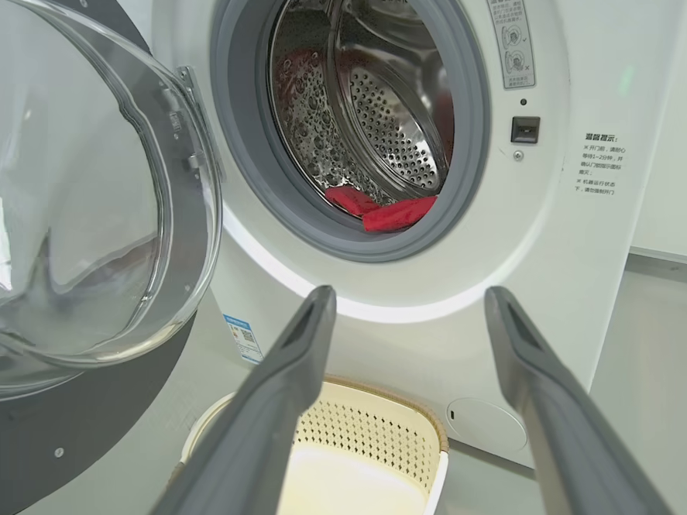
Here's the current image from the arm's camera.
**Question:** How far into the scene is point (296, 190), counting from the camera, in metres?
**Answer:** 0.52 metres.

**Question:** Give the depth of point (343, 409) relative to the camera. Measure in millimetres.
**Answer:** 513 millimetres.

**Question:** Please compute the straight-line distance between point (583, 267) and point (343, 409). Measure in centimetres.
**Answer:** 35 centimetres

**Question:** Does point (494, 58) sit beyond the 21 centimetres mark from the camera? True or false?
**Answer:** True

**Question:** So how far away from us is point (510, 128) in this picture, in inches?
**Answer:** I'd say 11 inches.

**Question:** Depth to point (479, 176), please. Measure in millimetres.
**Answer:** About 324 millimetres.

